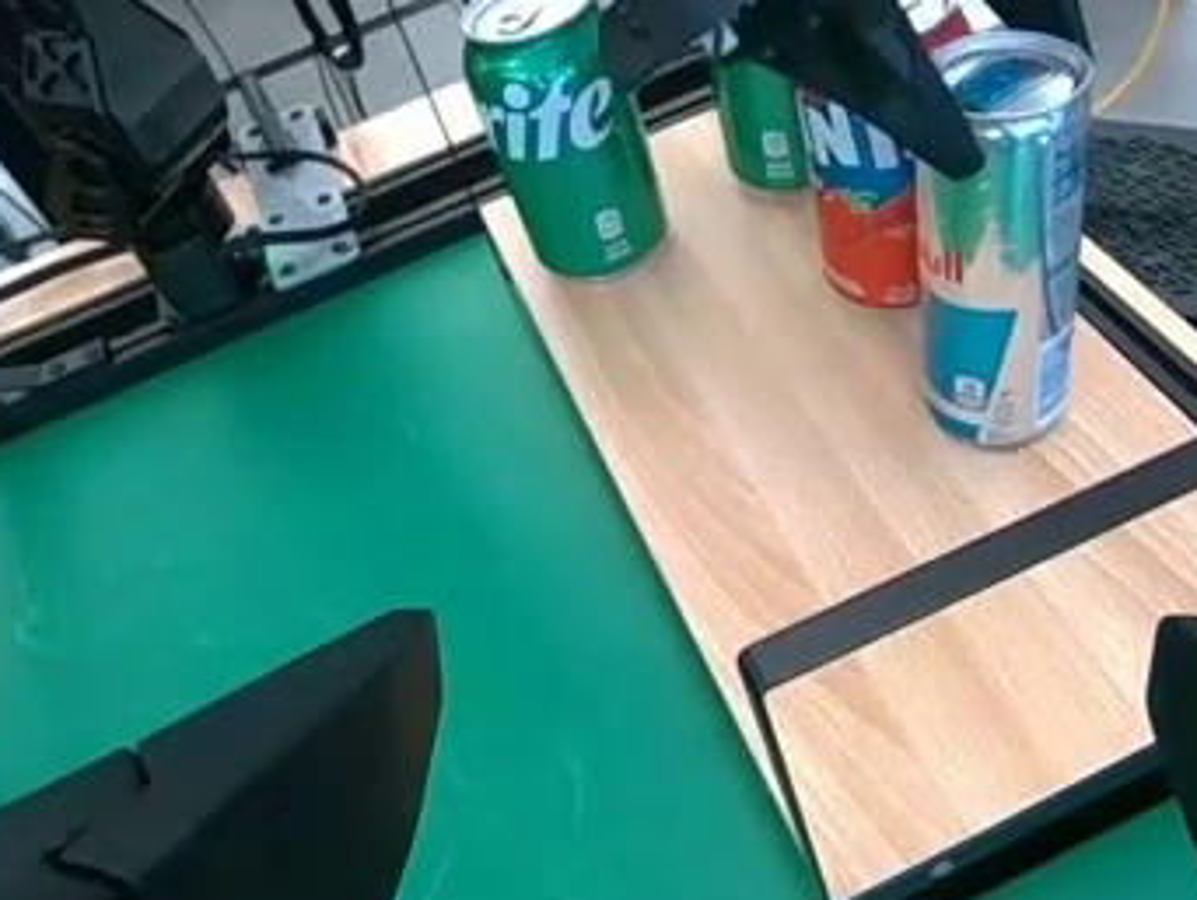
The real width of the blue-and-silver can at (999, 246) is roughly 49 millimeters.
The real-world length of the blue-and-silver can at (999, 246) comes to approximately 142 millimeters.
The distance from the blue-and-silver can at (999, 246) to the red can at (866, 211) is 93 millimeters.
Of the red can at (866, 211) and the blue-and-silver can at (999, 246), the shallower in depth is the blue-and-silver can.
